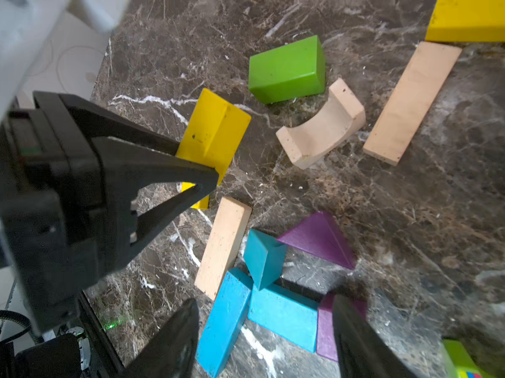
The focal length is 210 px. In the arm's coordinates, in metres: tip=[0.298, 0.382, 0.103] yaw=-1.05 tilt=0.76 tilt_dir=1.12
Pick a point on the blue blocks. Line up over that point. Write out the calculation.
Blue blocks: pixel (282, 314)
Where the gripper would land: (317, 268)
Offset right in the image ≈ -0.026 m
Offset up in the image ≈ -0.033 m
Image right, in the arm's axes = (cos(yaw), sin(yaw)) = (cos(-1.05), sin(-1.05)) = (0.498, -0.867)
Image up, in the arm's axes = (-sin(yaw), cos(yaw)) = (0.867, 0.498)
Move = offset right * image right + offset up * image up = -0.026 * (0.498, -0.867) + (-0.033) * (0.867, 0.498) = (-0.042, 0.006) m
New position = tip + move = (0.298, 0.382) + (-0.042, 0.006) = (0.256, 0.388) m
Distance to move = sqrt((-0.042)^2 + 0.006^2) = 0.042 m
Lined up to begin with (within 0.02 m)? 0.042 >= 0.02, so no
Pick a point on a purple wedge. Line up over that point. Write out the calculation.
Purple wedge: pixel (321, 239)
Where the gripper would land: (317, 268)
Offset right in the image ≈ 0.011 m
Offset up in the image ≈ 0.025 m
Image right, in the arm's axes = (cos(yaw), sin(yaw)) = (cos(-1.05), sin(-1.05)) = (0.498, -0.867)
Image up, in the arm's axes = (-sin(yaw), cos(yaw)) = (0.867, 0.498)
Move = offset right * image right + offset up * image up = 0.011 * (0.498, -0.867) + 0.025 * (0.867, 0.498) = (0.027, 0.003) m
New position = tip + move = (0.298, 0.382) + (0.027, 0.003) = (0.325, 0.385) m
Distance to move = sqrt(0.027^2 + 0.003^2) = 0.027 m
Lined up to begin with (within 0.02 m)? 0.027 >= 0.02, so no
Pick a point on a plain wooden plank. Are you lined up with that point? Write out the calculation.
Plain wooden plank: pixel (412, 101)
Where the gripper would land: (317, 268)
Offset right in the image ≈ 0.071 m
Offset up in the image ≈ 0.110 m
Image right, in the arm's axes = (cos(yaw), sin(yaw)) = (cos(-1.05), sin(-1.05)) = (0.498, -0.867)
Image up, in the arm's axes = (-sin(yaw), cos(yaw)) = (0.867, 0.498)
Move = offset right * image right + offset up * image up = 0.071 * (0.498, -0.867) + 0.110 * (0.867, 0.498) = (0.131, -0.007) m
New position = tip + move = (0.298, 0.382) + (0.131, -0.007) = (0.429, 0.375) m
Distance to move = sqrt(0.131^2 + (-0.007)^2) = 0.131 m
Lined up (within 0.02 m)? 0.131 >= 0.02, so no
